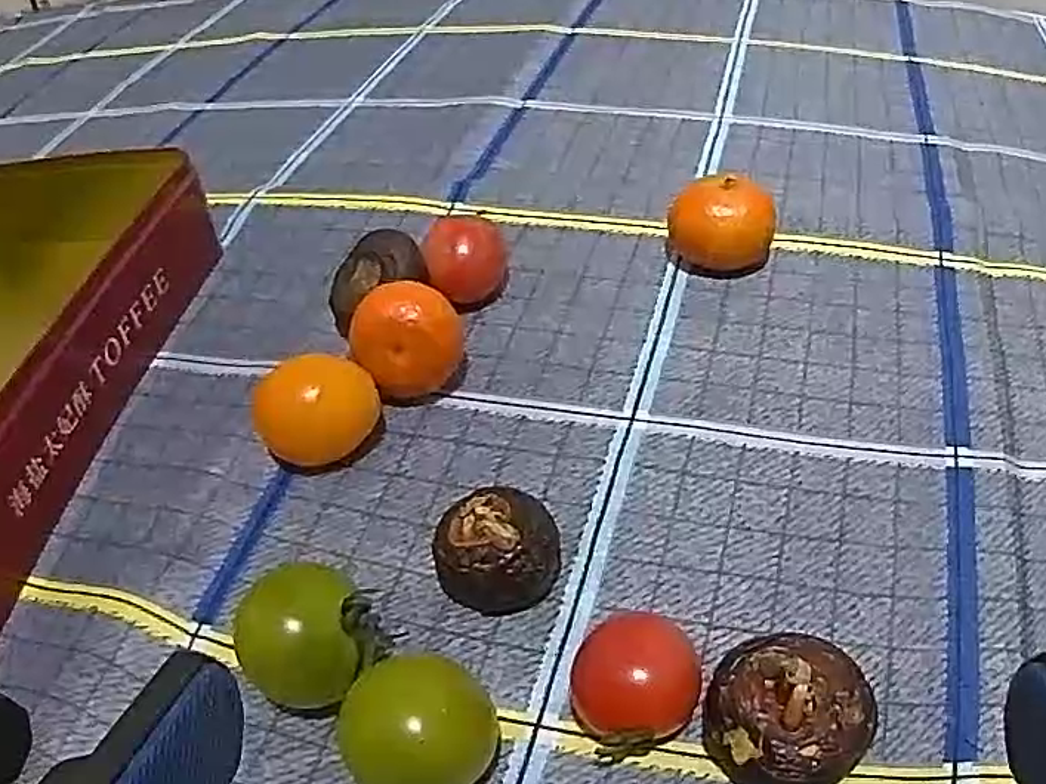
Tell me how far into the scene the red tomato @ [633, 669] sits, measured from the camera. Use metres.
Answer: about 0.198 m
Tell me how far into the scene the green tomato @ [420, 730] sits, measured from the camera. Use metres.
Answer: about 0.183 m
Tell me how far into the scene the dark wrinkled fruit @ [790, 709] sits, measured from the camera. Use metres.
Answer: about 0.190 m
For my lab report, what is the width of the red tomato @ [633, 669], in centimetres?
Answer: about 3.0 cm
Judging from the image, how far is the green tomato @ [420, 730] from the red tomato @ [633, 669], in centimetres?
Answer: about 4.9 cm
